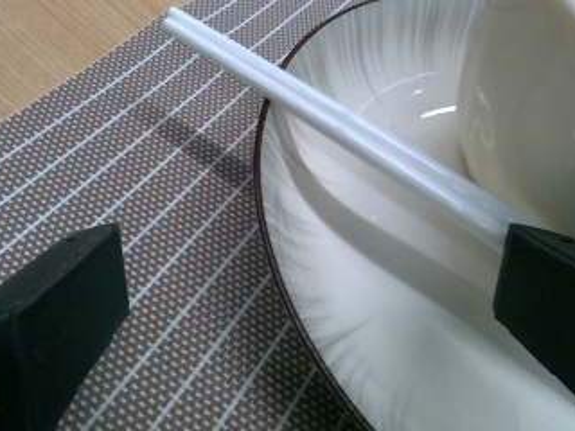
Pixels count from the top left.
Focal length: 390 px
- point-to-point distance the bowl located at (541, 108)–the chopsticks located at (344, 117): 1.7 inches
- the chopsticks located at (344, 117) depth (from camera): 4.1 inches
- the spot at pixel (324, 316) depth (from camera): 3.8 inches
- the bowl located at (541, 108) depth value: 3.4 inches
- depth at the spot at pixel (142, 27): 6.2 inches
